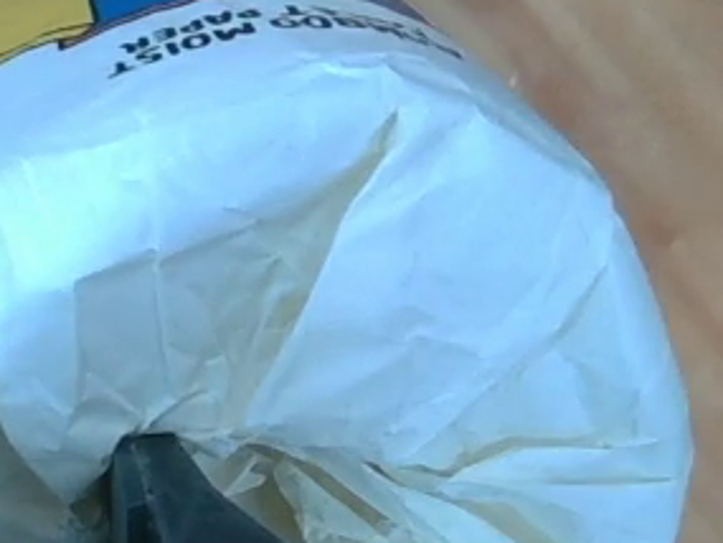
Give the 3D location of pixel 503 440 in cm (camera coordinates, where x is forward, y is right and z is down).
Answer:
(14.1, 1.6, 2.1)

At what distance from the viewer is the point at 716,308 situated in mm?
358

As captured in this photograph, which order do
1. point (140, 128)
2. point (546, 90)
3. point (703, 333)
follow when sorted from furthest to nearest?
point (703, 333) → point (546, 90) → point (140, 128)

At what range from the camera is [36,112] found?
4.89 inches

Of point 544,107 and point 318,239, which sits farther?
point 544,107

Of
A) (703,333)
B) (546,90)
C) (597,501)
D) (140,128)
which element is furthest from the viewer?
(703,333)

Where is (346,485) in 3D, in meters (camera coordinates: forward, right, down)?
(0.139, -0.002, 0.027)

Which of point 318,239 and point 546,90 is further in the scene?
point 546,90

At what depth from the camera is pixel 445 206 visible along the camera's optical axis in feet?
0.422

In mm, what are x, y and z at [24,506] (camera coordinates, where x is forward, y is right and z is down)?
(124, -39, 28)

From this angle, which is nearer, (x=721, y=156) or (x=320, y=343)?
(x=320, y=343)

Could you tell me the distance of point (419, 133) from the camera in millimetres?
125

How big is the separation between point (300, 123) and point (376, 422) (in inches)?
1.50

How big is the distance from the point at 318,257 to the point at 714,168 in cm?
24.5

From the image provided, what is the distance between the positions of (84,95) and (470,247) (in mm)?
48

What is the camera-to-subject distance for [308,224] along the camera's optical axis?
12.5 centimetres

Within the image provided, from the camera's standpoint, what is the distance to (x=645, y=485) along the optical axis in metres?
0.147

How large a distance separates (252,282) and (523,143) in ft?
0.110

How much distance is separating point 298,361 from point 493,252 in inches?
1.00

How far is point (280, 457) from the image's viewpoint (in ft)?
0.454

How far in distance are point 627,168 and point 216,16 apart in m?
0.227

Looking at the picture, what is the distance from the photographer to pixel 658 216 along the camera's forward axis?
348mm

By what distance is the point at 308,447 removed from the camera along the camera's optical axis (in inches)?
5.29
